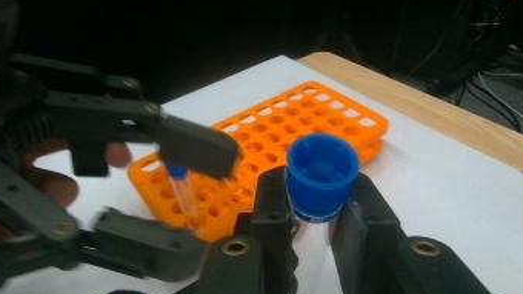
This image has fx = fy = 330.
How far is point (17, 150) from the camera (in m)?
0.146
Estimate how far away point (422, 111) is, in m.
0.469
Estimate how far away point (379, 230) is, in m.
0.074
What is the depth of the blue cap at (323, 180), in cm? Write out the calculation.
Actual size ~ 2.3 cm
Endpoints: (323, 133), (323, 222)
Size in the image = 222 - 133 = 89 px
Depth = focal length * actual size / size in the image = 330 * 2.3 / 89 = 8.5 cm
